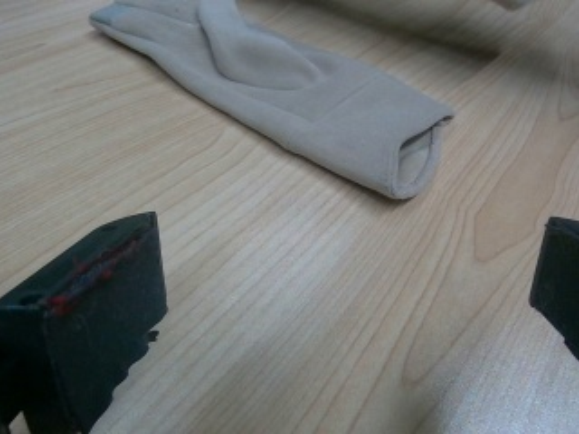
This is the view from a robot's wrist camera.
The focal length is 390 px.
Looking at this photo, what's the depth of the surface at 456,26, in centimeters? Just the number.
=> 29.8
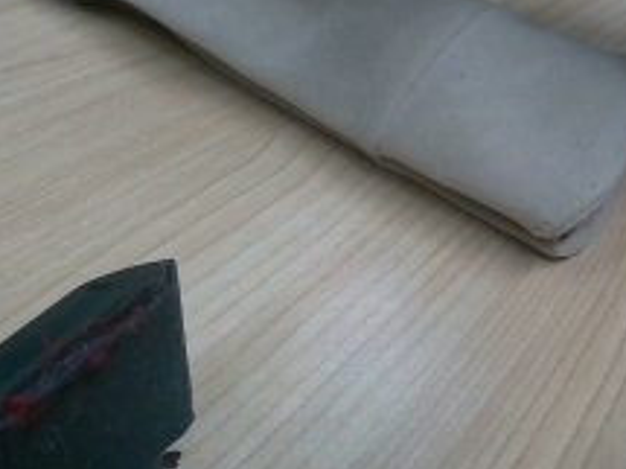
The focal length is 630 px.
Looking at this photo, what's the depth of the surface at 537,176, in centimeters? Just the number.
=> 15.4
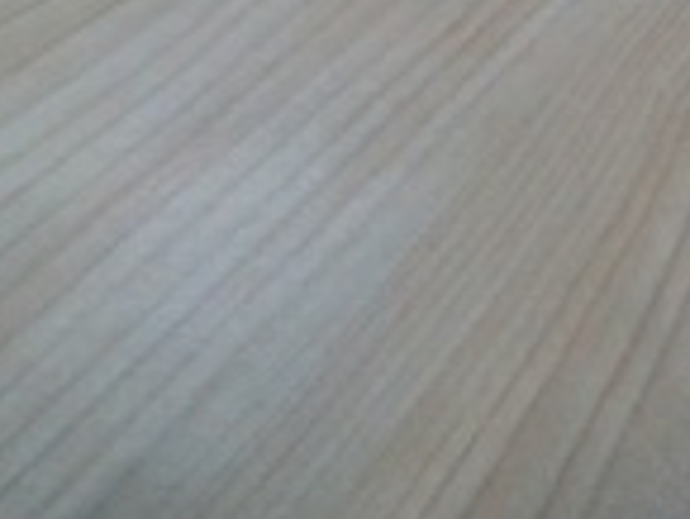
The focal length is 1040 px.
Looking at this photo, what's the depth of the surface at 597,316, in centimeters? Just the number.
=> 14.5
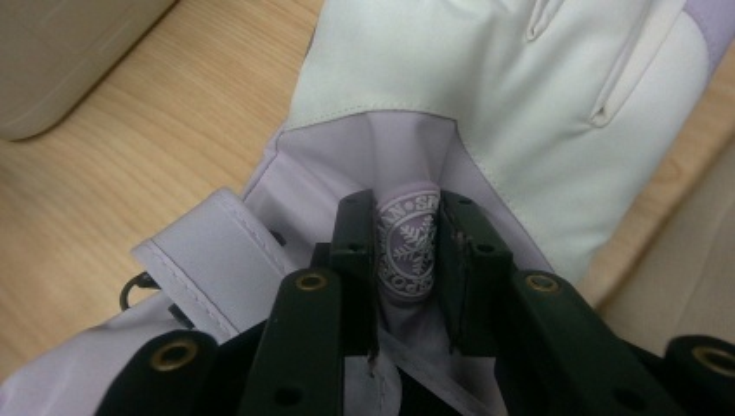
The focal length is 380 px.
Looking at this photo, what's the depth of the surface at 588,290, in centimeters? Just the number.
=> 13.4
